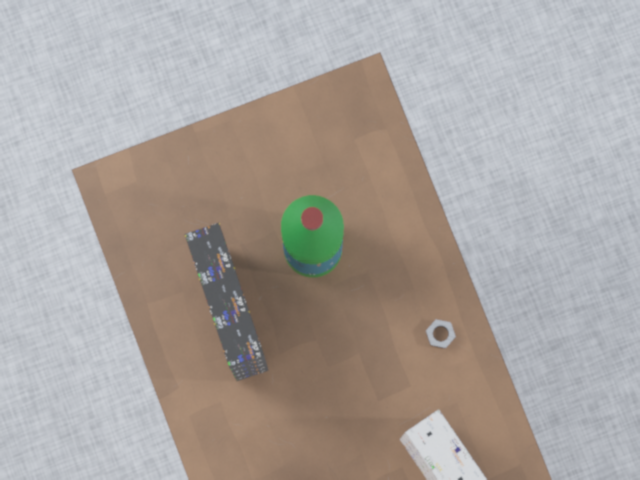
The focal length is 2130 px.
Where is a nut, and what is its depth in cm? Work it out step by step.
Pixel: (446, 327)
Opposite edges: (426, 331), (454, 337)
Apparent size = √((454 − 426)² + (337 − 331)²) = 29 px
Real size ≈ 4.3 cm
Distance = focal length × real size / apparent size = 2130 × 4.3 / 29 = 315.8 cm
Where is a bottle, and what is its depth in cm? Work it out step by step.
Pixel: (312, 235)
Opposite edges: (282, 236), (342, 236)
Apparent size = 342 − 282 = 60 px
Real size ≈ 8.3 cm
Distance = focal length × real size / apparent size = 2130 × 8.3 / 60 = 294.6 cm
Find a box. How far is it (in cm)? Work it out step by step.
Pixel: (226, 302)
Opposite edges: (209, 308), (243, 296)
Apparent size = √((243 − 209)² + (308 − 296)²) = 36 px
Real size ≈ 4.9 cm
Distance = focal length × real size / apparent size = 2130 × 4.9 / 36 = 289.9 cm
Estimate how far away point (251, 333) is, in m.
2.903
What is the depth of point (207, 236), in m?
2.922
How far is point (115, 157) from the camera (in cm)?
321.8
